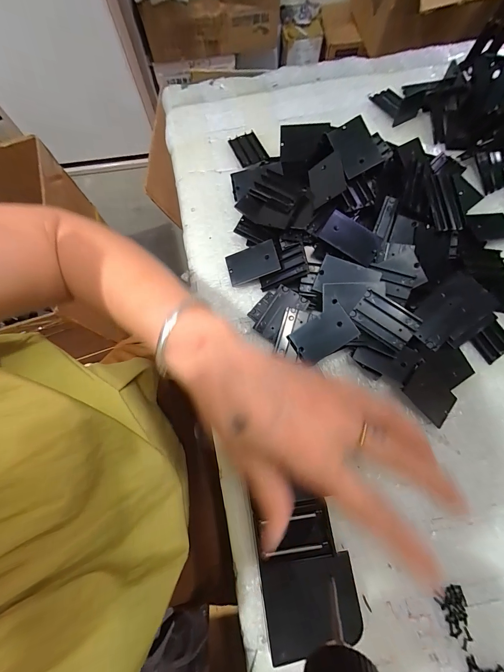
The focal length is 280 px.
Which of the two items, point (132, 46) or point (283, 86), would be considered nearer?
point (283, 86)

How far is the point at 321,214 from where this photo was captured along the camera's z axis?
0.280m

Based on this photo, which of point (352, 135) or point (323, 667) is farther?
point (352, 135)

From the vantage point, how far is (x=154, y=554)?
0.219 metres

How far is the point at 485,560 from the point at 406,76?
22.38 inches

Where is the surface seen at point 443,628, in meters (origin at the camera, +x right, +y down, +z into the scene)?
(0.153, 0.233, 0.225)

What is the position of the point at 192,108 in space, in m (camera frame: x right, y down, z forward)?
(-0.080, -0.304, 0.378)

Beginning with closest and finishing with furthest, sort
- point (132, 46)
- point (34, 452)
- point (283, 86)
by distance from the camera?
point (34, 452), point (283, 86), point (132, 46)

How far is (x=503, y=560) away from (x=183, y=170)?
0.511 m

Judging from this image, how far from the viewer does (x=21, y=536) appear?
0.474 ft

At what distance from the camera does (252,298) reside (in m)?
0.304

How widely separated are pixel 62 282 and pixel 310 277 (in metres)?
0.223

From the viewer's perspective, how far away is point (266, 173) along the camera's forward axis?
0.307 metres

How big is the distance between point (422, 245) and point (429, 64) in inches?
12.86

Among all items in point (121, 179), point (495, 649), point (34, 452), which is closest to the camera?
point (34, 452)

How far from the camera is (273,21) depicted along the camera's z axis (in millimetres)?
1032

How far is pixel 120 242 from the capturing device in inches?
9.14

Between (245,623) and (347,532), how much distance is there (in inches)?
4.37

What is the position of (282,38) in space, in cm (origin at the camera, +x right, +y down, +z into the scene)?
(12.6, -124.5, 118.1)

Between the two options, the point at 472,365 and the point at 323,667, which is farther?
the point at 472,365

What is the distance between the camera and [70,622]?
0.489 ft

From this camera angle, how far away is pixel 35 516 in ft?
0.500

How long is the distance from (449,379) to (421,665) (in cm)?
22.9
